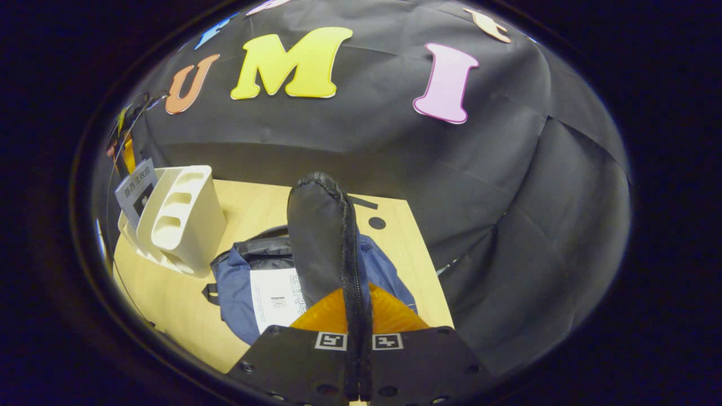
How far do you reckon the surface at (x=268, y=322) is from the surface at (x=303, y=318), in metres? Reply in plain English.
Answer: Straight-line distance, the surface at (x=268, y=322) to the surface at (x=303, y=318): 0.260 metres.
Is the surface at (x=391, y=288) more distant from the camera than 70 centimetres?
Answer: No
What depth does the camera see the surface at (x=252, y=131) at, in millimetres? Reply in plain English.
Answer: In this image, the depth of the surface at (x=252, y=131) is roughly 474 millimetres.
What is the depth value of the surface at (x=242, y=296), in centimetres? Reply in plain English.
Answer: The distance between the lens and the surface at (x=242, y=296) is 28.3 centimetres.
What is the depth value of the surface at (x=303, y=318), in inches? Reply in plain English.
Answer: The estimated depth of the surface at (x=303, y=318) from the camera is 3.5 inches.
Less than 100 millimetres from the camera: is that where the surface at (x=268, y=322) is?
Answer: No
